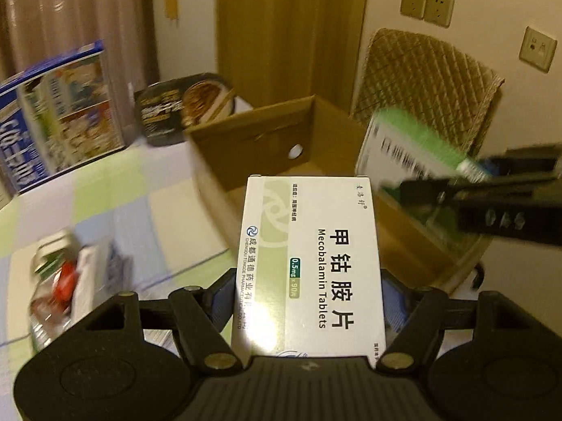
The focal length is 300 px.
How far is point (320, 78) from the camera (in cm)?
90.2
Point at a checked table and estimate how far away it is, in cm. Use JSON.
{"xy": [112, 210], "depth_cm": 41.6}
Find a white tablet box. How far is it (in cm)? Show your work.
Pixel: (311, 267)
Edge pixels: (237, 269), (380, 271)
Apparent size = √((380 − 237)² + (271 − 269)²) = 143 px
Physical size ≈ 6.4 cm
Depth = focal length × physical size ÷ apparent size = 300 × 6.4 ÷ 143 = 13.4 cm
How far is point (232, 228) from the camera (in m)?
0.298
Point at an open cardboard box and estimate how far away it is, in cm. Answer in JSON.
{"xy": [275, 133], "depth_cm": 44.9}
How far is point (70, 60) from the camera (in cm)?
35.8
